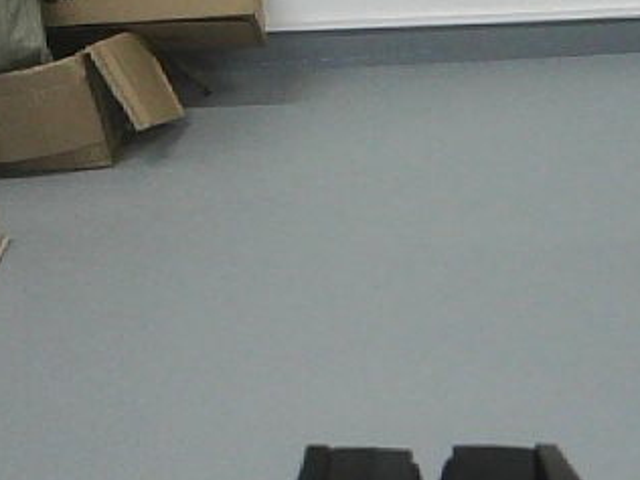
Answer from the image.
From this vantage point, how far off is point (274, 300)?
(1) 10.1 feet
(2) 5.9 feet
2
Distance from camera to point (207, 343): does it exceed 4 feet?
(1) No
(2) Yes
2
What's the depth of point (474, 19) in this frame?
(1) 8.7 feet
(2) 4.4 feet
1
Quick one: depth of point (288, 418)?
(1) 5.0 feet
(2) 3.4 feet
(3) 2.3 feet
(4) 1.6 feet
1
Let me know whether point (535, 438) is farther from the camera than 9 feet.
(1) Yes
(2) No
2
Find the distance between point (152, 333) and point (27, 252).
(1) 0.9 feet
(2) 1.4 feet
(3) 2.0 feet
(4) 0.6 feet
2
I want the one farther from the camera, point (152, 333) or point (27, 252).
(1) point (152, 333)
(2) point (27, 252)
2
